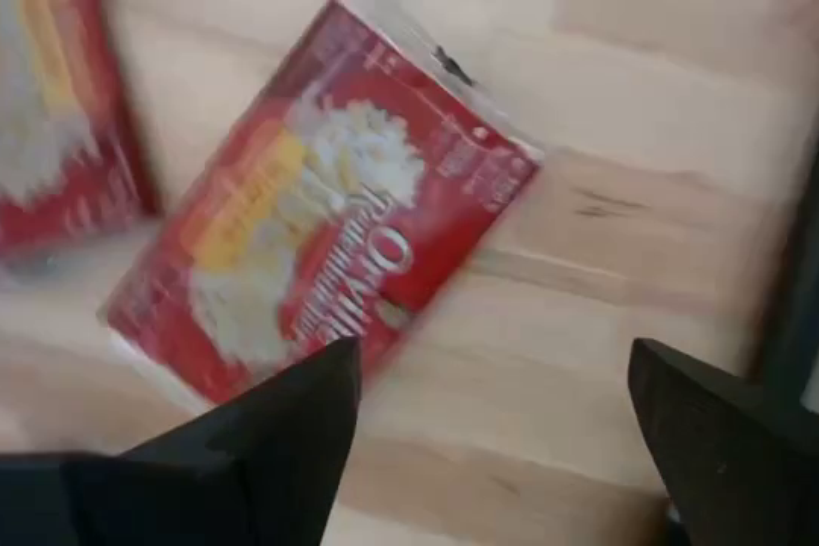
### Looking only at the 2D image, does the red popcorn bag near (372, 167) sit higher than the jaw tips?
Yes.

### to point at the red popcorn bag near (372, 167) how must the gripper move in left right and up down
About 3.7 cm to the left and 3.1 cm up.

